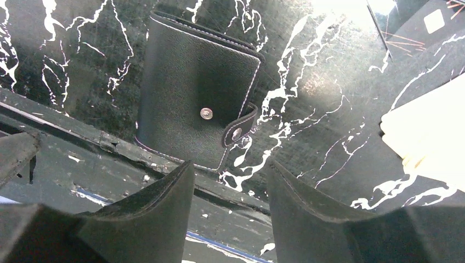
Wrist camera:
Q: Which way is the black card holder @ x=197, y=112 from the fingertips, left or right, and how far in millimeters?
A: 23 millimeters to the left
Q: How much further along its pointing direction must the tool tip go to reach the level of the black card holder @ x=197, y=112 in millimeters?
A: 42 millimeters
